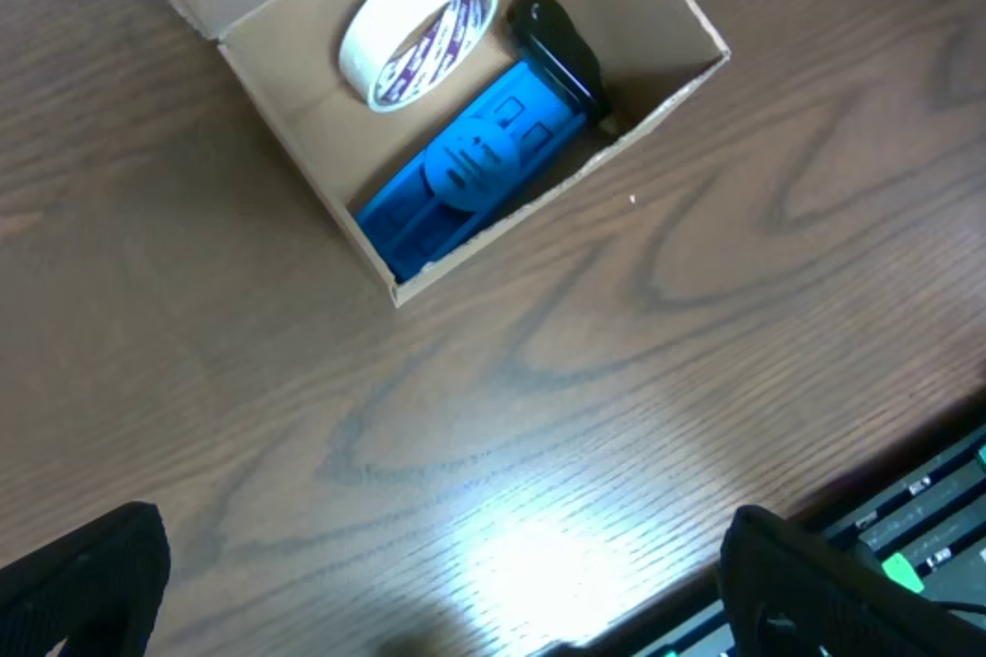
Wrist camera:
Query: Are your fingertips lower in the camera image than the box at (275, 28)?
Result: Yes
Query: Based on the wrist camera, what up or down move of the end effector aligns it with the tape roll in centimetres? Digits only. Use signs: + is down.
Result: -7.8
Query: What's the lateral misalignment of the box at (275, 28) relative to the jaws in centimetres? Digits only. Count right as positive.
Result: -7.7
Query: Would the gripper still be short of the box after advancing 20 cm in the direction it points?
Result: Yes
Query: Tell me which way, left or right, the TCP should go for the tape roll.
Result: left
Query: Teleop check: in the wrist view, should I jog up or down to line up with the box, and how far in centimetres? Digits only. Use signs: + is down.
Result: -7.3
